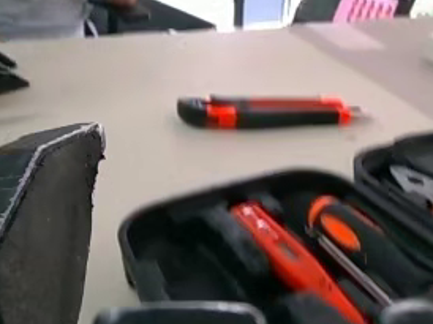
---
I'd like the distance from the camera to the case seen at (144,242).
31.9 centimeters
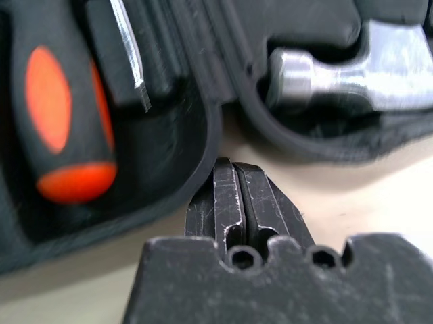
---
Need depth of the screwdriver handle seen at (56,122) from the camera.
8.3 centimeters
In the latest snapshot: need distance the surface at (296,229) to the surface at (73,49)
9.0 centimeters
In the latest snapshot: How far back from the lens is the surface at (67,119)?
8.3 centimeters
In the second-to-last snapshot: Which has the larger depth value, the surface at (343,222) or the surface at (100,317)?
the surface at (343,222)
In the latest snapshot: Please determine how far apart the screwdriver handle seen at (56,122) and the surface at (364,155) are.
10.9 centimeters
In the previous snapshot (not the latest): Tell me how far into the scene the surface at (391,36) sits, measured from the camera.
74.4 centimeters
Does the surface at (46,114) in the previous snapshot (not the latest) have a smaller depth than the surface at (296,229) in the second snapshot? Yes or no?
no
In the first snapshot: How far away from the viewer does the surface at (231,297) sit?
29.8 centimeters
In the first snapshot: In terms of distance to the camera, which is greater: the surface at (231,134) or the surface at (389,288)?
the surface at (231,134)
